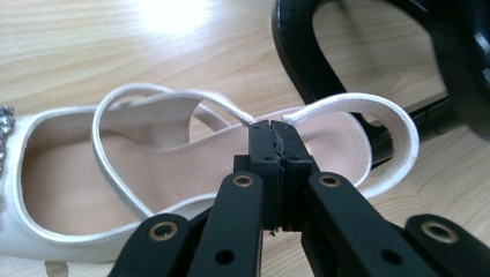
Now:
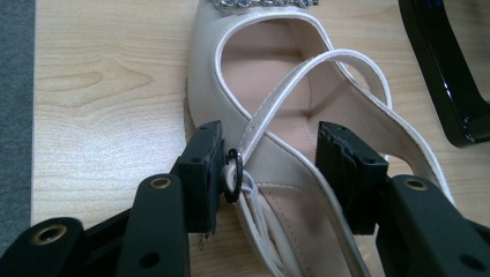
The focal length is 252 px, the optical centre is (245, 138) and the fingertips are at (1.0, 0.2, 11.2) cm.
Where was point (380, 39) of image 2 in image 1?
[258, 90]
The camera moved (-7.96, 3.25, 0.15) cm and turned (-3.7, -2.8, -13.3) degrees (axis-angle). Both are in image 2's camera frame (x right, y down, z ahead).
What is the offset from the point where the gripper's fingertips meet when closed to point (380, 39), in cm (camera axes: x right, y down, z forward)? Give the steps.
Same point in image 1: (258, 90)
Lens distortion: small
Corrected for the turn = (258, 90) rotated by (3.7, 2.8, 13.3) degrees = (283, 79)
Disparity in x = 283 - 380 = -97 px
Pixels from centre = 283 - 245 = 38 px
Depth = (focal length * move right - pixels from centre * move ahead) / disparity = (252 * (-7.96) - 38 * 0.15) / (-97) = (-2005.92 - 5.7) / (-97) = -2011.62 / (-97) = 20.7 cm
Right of the camera ~ 11.2 cm
Down from the camera ~ -8.3 cm
From the fingertips = (right, down, depth) - fingertips = (11.2, -8.3, 20.7) - (1.0, 0.2, 11.2) = (10.2, -8.5, 9.5) cm
If I closed now, would that point be between the fingertips? no
